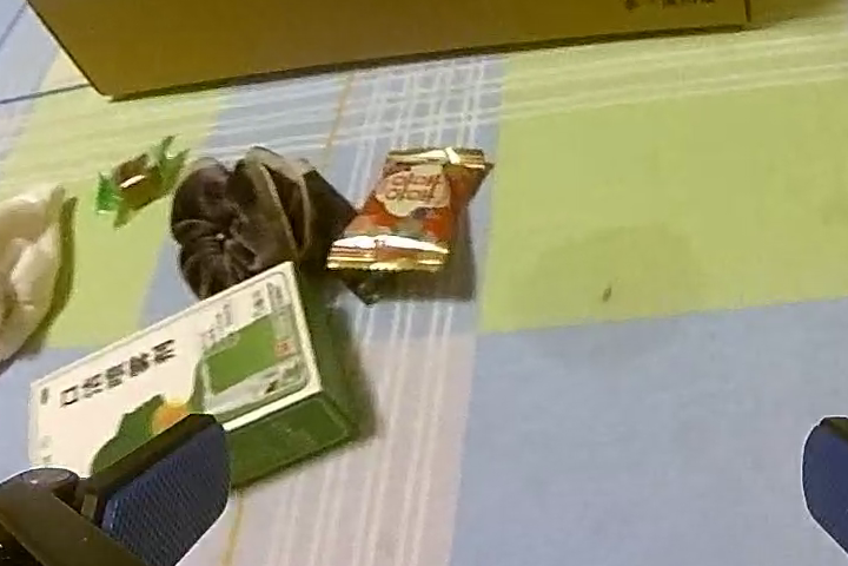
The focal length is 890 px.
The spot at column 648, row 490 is 0.0 inches above the table.
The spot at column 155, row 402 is 1.2 inches above the table.
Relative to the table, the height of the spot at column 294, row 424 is 0.8 inches.
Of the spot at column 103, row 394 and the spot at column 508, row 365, the spot at column 508, row 365 is lower.
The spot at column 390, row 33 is 0.6 inches above the table.
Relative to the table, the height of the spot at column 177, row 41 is 1.2 inches.
